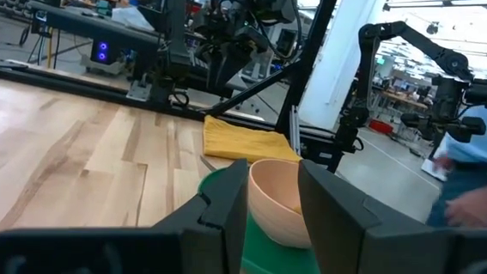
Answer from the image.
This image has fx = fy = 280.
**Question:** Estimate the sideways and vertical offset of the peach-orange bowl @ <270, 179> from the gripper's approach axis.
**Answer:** Go 2.1 cm right and 16.9 cm down.

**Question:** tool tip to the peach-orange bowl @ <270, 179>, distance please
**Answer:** About 31.7 cm straight-line.

